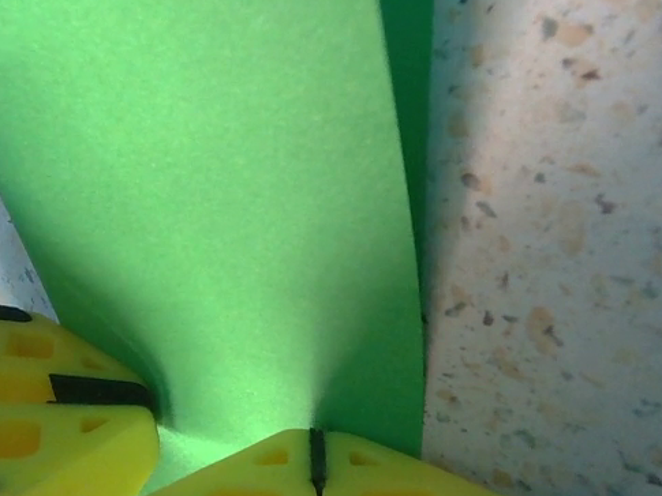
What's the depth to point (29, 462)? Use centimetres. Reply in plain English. In camera coordinates, point (29, 462) has a depth of 8.9 cm.
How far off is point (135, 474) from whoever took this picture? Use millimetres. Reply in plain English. Point (135, 474) lies at roughly 109 mm from the camera.
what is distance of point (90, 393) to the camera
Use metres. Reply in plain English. The z-distance from the camera to point (90, 393) is 0.118 m.
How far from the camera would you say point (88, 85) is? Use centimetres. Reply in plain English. Along the camera's viewing axis, point (88, 85) is 10.3 cm out.
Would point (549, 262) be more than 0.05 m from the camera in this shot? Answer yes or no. Yes
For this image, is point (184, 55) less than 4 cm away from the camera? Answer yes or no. No
